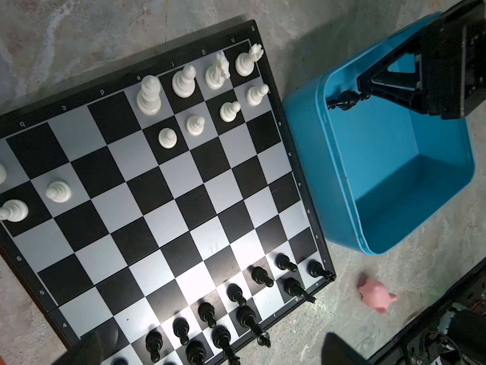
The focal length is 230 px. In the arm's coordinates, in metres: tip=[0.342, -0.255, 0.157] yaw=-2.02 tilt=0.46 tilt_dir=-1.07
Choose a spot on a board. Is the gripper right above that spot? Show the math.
Board: at (168, 223)
Going straight down, the gripper lands at: (169, 254)
Error right in the image ≈ -0.001 m
Error up in the image ≈ 0.028 m
Image right, in the arm's axes = (cos(yaw), sin(yaw)) = (cos(-2.02), sin(-2.02)) = (-0.434, -0.901)
Image up, in the arm's axes = (-sin(yaw), cos(yaw)) = (0.901, -0.434)
Move = error right · image right + error up · image up = -0.001 · (-0.434, -0.901) + 0.028 · (0.901, -0.434) = (0.026, -0.011) m
Target = tip + move = (0.342, -0.255) + (0.026, -0.011) = (0.368, -0.266) m
Distance to move = √(0.026² + (-0.011)²) = 0.028 m
Lined up (within 0.02 m)? 0.028 ≥ 0.02, so no
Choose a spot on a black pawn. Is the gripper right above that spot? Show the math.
Black pawn: at (180, 326)
Going straight down, the gripper lands at: (169, 254)
Error right in the image ≈ 0.008 m
Error up in the image ≈ -0.066 m
Image right, in the arm's axes = (cos(yaw), sin(yaw)) = (cos(-2.02), sin(-2.02)) = (-0.434, -0.901)
Image up, in the arm's axes = (-sin(yaw), cos(yaw)) = (0.901, -0.434)
Move = error right · image right + error up · image up = 0.008 · (-0.434, -0.901) + (-0.066) · (0.901, -0.434) = (-0.063, 0.021) m
Target = tip + move = (0.342, -0.255) + (-0.063, 0.021) = (0.279, -0.234) m
Distance to move = √((-0.063)² + 0.021²) = 0.066 m
Lined up (within 0.02 m)? 0.066 ≥ 0.02, so no
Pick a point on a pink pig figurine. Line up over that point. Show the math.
Pink pig figurine: at (378, 298)
Going straight down, the gripper lands at: (169, 254)
Error right in the image ≈ 0.270 m
Error up in the image ≈ -0.076 m
Image right, in the arm's axes = (cos(yaw), sin(yaw)) = (cos(-2.02), sin(-2.02)) = (-0.434, -0.901)
Image up, in the arm's axes = (-sin(yaw), cos(yaw)) = (0.901, -0.434)
Move = error right · image right + error up · image up = 0.270 · (-0.434, -0.901) + (-0.076) · (0.901, -0.434) = (-0.186, -0.210) m
Target = tip + move = (0.342, -0.255) + (-0.186, -0.210) = (0.156, -0.465) m
Distance to move = √((-0.186)² + (-0.210)²) = 0.281 m
Lined up to begin with (within 0.02 m)? 0.281 ≥ 0.02, so no
